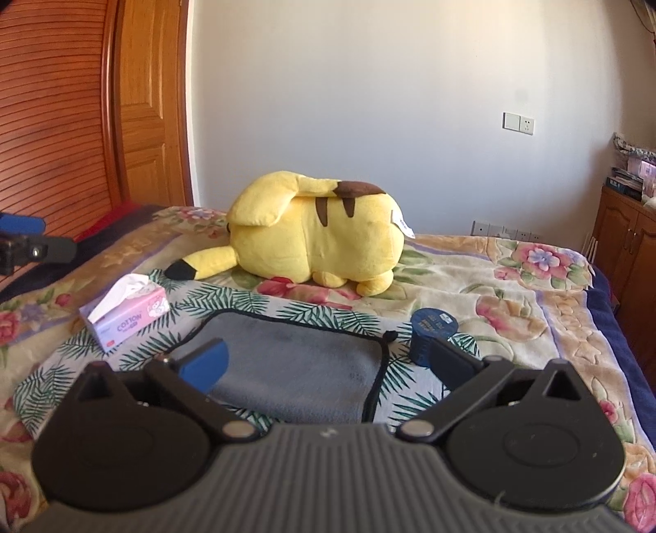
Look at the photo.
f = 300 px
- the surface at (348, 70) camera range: 125.8 cm
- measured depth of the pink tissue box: 39.8 cm
